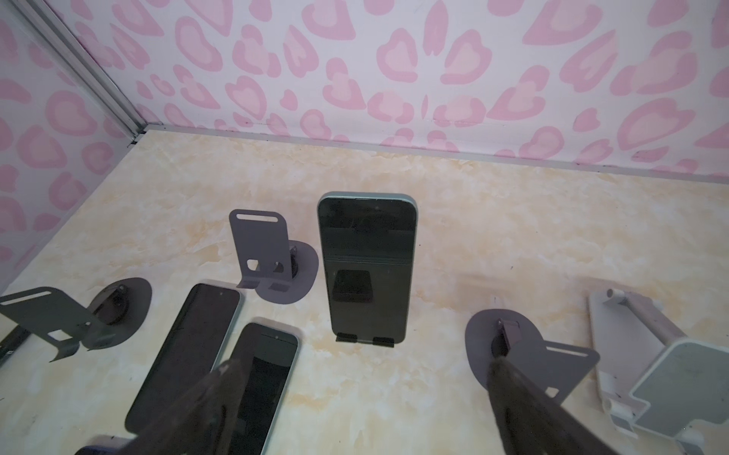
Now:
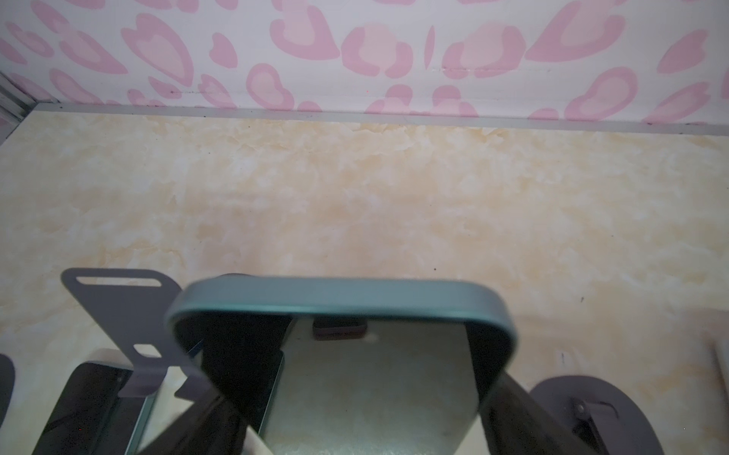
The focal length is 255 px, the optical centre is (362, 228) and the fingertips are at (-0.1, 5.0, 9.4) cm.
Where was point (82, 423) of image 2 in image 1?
[199, 315]
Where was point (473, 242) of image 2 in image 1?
[446, 230]
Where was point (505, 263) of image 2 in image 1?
[465, 244]
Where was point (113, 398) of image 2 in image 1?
[218, 302]
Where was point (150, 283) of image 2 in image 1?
[272, 220]
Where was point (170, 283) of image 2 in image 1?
[282, 220]
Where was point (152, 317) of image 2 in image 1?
[265, 241]
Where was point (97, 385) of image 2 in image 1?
[207, 295]
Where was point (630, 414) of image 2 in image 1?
[529, 329]
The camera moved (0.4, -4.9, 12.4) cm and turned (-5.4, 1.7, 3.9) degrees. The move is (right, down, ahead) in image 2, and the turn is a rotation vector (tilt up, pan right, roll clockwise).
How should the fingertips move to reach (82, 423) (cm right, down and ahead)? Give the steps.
Same point in image 1: (199, 315)
Lens distortion: small
Without the rotation = (199, 315) rotated by (5.4, -1.7, -3.9) degrees = (199, 301)
Disparity in y = 301 - 423 = -122 px
Pixels from centre = 301 - 228 = 73 px
Depth = (focal length * move down - pixels from centre * move ahead) / disparity = (255 * (-4.9) - 73 * 12.4) / (-122) = (-1249.5 - 905.2) / (-122) = -2154.7 / (-122) = 17.7 cm
Right of the camera: about -19.6 cm
Down from the camera: about 12.7 cm
From the fingertips = (right, down, depth) - fingertips = (-19.6, 12.7, 17.7) - (-0.1, 5.0, 9.4) = (-19.5, 7.7, 8.3) cm
Between the fingers? no
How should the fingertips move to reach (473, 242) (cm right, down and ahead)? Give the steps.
Same point in image 1: (446, 230)
Lens distortion: small
Without the rotation = (446, 230) rotated by (5.4, -1.7, -3.9) degrees = (437, 201)
Disparity in y = 201 - 242 = -41 px
Pixels from centre = 201 - 228 = -27 px
Depth = (focal length * move down - pixels from centre * move ahead) / disparity = (255 * (-4.9) - (-27) * 12.4) / (-41) = (-1249.5 - (-334.8)) / (-41) = -914.7 / (-41) = 22.3 cm
Right of the camera = (x - centre x) * depth / focal length = (473 - 362) * 22.3 / 255 = 9.7 cm
Down from the camera = (y - centre y) * depth / focal length = (242 - 228) * 22.3 / 255 = 1.2 cm
From the fingertips = (right, down, depth) - fingertips = (9.7, 1.2, 22.3) - (-0.1, 5.0, 9.4) = (9.8, -3.8, 12.9) cm
Between the fingers? no
